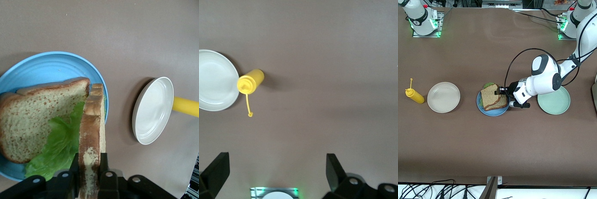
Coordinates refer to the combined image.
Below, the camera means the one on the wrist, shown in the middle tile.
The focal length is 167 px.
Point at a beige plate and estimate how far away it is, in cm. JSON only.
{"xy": [207, 80], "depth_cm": 54.3}
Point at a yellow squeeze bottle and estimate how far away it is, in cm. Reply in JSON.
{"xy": [251, 82], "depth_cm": 39.5}
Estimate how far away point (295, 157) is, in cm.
63.2
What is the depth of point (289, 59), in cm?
52.0
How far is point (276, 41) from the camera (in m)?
0.506
